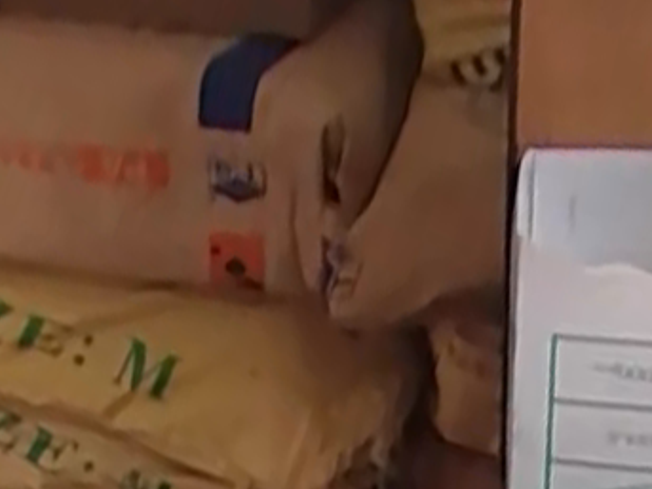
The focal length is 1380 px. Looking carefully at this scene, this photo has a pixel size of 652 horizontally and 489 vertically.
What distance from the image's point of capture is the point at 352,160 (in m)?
1.060

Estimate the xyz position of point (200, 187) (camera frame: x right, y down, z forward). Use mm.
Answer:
(-97, -44, 1070)

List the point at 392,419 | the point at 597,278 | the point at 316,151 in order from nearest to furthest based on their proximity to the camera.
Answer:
the point at 597,278, the point at 316,151, the point at 392,419

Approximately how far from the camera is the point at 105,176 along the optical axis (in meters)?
1.058

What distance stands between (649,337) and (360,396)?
0.588 metres

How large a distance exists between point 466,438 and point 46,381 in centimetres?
36.4

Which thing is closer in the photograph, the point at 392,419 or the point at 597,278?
the point at 597,278

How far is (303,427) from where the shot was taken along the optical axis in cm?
110.5

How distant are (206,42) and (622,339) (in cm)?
57.3

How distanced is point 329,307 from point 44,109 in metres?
0.260

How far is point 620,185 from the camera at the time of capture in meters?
0.562

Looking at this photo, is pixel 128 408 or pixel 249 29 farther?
pixel 128 408

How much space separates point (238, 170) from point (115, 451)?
0.331 meters

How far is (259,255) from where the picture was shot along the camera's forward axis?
1080 mm

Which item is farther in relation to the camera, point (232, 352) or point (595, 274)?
point (232, 352)

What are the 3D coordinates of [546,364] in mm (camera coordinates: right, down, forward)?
(81, 44, 513)

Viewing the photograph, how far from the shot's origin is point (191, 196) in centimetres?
107.4

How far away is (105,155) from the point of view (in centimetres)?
103.7

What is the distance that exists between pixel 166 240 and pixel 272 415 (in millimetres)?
165

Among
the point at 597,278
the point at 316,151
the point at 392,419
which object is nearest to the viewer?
the point at 597,278

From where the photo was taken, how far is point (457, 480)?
1.212 m

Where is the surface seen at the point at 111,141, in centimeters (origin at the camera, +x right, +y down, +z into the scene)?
(-16.0, -7.7, 102.9)

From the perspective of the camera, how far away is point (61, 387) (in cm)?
118.3
